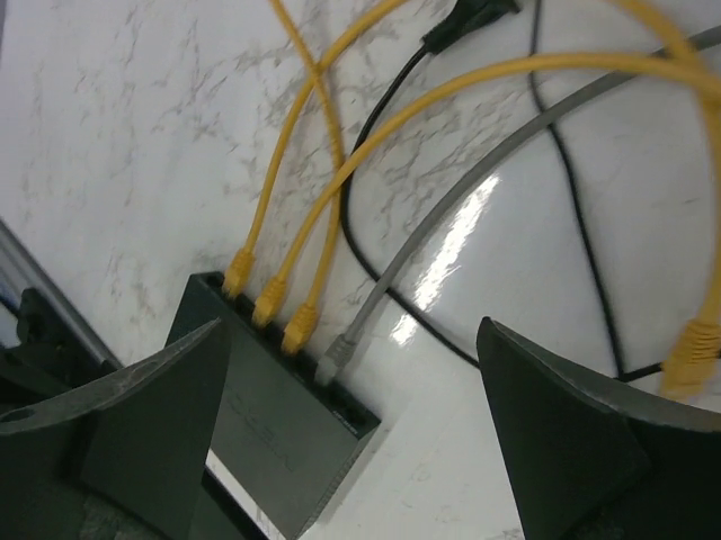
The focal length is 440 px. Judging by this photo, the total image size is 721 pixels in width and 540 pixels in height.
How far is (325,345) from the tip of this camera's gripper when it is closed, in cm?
12.9

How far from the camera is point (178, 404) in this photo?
10.6 centimetres

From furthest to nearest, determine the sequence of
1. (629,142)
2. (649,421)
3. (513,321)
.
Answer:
(513,321)
(629,142)
(649,421)

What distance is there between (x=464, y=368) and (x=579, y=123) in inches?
5.01

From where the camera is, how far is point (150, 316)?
372 millimetres

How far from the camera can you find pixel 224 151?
304 millimetres

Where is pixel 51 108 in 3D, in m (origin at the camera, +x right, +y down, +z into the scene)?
(-0.301, -0.159, 0.426)

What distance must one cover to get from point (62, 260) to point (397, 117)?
1.299 feet

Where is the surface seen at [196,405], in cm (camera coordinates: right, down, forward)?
(-4.3, 3.6, 11.7)

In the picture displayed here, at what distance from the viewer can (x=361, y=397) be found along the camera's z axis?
10.38 inches

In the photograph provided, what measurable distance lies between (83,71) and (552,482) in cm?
46.9

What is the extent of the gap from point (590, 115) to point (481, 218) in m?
0.063

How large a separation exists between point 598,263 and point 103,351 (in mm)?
425

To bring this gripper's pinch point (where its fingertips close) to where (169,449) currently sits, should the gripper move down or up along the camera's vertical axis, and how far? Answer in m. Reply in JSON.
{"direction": "down", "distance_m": 0.020}

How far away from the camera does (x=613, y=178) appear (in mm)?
184

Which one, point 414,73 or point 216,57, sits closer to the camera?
point 414,73

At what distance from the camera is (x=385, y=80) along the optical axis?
0.771ft

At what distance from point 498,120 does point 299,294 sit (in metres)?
0.154

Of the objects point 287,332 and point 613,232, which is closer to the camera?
point 613,232

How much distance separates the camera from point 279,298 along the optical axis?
10.87 inches

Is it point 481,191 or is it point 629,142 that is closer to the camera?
point 629,142

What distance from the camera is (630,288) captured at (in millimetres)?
185

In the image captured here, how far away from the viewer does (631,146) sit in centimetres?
17.9

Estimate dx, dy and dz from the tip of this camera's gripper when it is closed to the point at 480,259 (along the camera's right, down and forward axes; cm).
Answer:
(6.2, -2.7, 6.8)

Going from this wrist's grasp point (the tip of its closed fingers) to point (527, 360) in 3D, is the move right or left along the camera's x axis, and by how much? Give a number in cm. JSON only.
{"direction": "right", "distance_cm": 4.3}

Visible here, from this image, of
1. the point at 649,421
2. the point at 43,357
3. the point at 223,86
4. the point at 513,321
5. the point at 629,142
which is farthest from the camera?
the point at 43,357

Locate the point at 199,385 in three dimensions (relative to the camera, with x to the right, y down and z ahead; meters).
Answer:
(-0.043, 0.031, 0.120)
